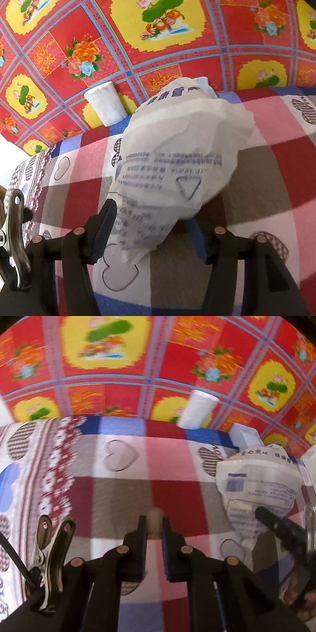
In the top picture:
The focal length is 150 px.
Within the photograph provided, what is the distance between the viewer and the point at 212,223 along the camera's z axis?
8.2 cm

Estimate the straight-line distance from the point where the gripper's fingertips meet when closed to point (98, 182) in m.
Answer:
0.10

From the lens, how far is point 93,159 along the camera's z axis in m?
0.22

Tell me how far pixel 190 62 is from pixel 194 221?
191 millimetres

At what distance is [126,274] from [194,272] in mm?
66

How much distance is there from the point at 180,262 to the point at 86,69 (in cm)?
26.1

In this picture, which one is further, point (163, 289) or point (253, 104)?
point (253, 104)

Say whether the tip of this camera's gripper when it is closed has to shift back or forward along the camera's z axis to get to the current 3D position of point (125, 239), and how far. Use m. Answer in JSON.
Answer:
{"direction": "back", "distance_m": 0.027}

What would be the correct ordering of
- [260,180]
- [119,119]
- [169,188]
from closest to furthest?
[169,188]
[260,180]
[119,119]

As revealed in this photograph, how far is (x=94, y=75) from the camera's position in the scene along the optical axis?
0.18 m

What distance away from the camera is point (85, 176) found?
0.20 metres

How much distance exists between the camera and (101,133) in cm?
24.6

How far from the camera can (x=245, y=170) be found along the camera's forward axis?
127 mm

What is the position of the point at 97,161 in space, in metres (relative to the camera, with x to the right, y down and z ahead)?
(-0.090, 0.004, 0.211)

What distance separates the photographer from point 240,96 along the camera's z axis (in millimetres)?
181

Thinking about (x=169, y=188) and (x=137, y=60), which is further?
(x=137, y=60)

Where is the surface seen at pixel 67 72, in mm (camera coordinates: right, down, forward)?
(-136, -134, 168)

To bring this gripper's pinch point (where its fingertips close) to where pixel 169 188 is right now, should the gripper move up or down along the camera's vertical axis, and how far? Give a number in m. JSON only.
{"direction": "up", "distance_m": 0.024}

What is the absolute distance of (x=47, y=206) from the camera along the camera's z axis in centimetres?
19.9

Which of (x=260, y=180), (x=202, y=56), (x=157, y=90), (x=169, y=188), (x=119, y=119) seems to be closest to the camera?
(x=169, y=188)

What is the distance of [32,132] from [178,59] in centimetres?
35.5

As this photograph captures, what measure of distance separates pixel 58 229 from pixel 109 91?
0.730ft

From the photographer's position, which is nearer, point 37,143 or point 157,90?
point 157,90

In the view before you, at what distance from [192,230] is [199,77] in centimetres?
19.6

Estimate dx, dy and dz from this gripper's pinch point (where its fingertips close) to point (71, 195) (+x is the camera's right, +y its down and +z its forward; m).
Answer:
(-0.123, 0.015, 0.066)

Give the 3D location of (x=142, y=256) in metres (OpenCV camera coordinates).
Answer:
(-0.012, 0.083, 0.106)

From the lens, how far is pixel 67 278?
0.124ft
